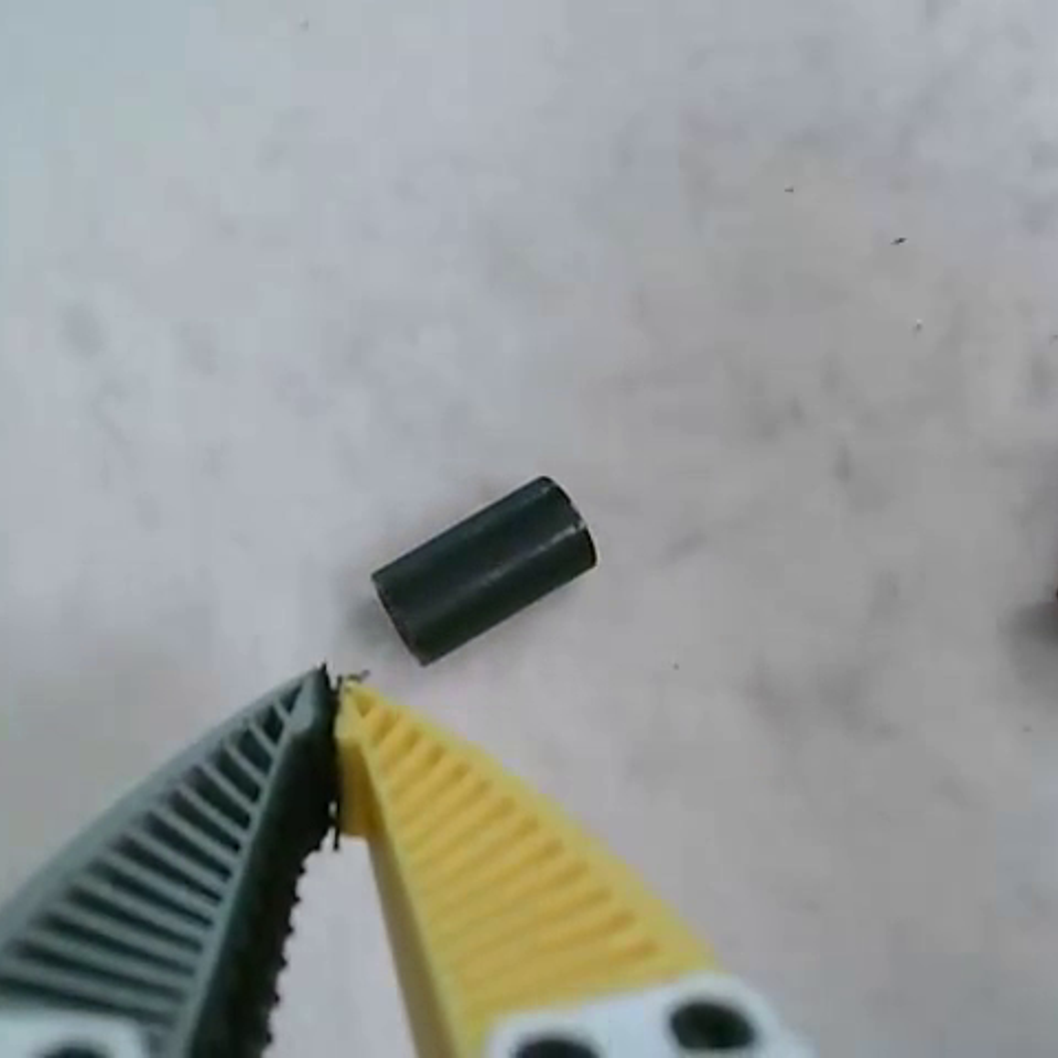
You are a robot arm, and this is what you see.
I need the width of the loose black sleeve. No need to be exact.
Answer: 2 cm
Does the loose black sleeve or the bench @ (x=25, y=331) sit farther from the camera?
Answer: the bench
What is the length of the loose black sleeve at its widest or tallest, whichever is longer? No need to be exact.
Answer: 4 cm
